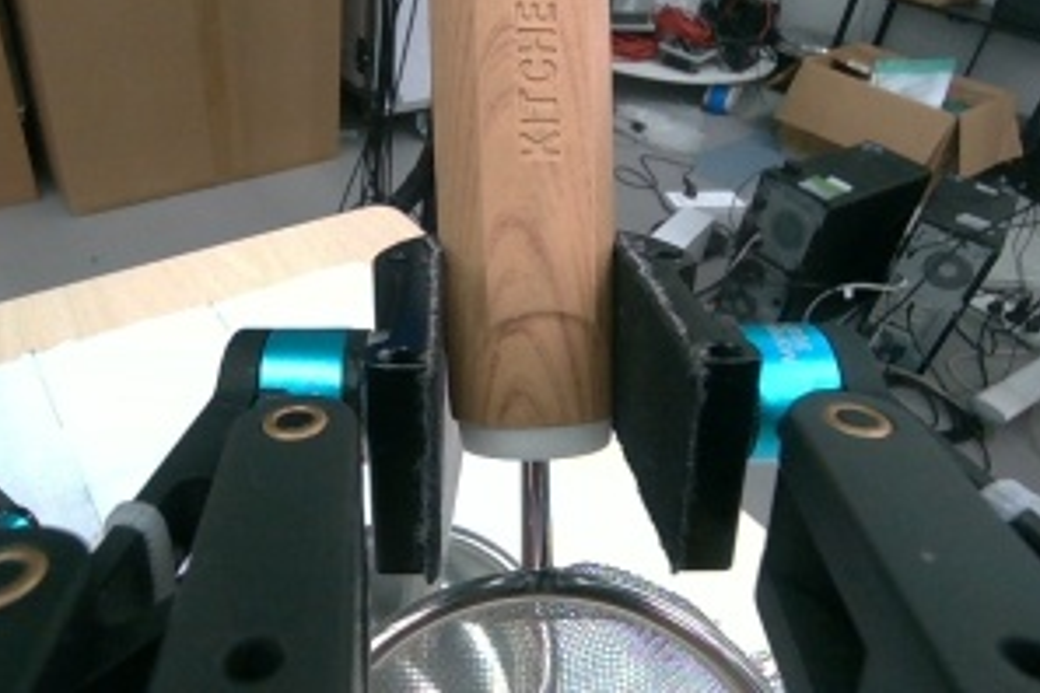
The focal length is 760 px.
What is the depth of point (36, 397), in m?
0.49
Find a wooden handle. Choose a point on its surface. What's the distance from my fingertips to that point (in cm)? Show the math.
Where the fingertips would meet: pixel (507, 316), depth ~ 11.2 cm
Wooden handle: pixel (523, 71), depth ~ 9.6 cm
Ahead = object depth - fingertip depth = 9.6 - 11.2 = -1.6 cm
Right of the fingertips ~ 0.1 cm
Down from the fingertips ~ -3.2 cm
Distance = sqrt(ahead**2 + right**2 + down**2) = sqrt((-1.6)**2 + 0.1**2 + (-3.2)**2) = 3.6 cm
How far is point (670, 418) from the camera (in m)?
0.08
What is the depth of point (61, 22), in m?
1.60
